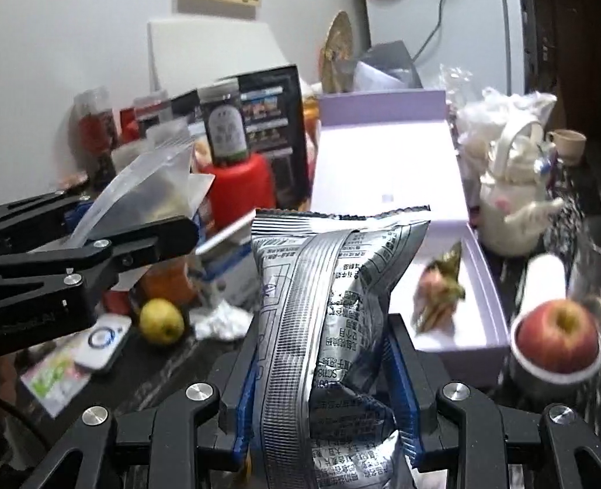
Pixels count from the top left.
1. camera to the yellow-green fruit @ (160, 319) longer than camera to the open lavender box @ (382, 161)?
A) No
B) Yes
A
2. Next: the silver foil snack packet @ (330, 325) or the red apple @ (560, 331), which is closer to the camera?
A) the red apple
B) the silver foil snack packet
B
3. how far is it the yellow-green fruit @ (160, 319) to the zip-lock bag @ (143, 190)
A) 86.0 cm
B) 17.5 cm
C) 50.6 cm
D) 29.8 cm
D
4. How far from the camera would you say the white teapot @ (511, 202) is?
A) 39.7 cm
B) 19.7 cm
A
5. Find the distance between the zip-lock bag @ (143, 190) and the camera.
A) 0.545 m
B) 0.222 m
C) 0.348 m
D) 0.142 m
D
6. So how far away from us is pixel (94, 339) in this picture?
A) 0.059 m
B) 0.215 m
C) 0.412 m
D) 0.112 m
C
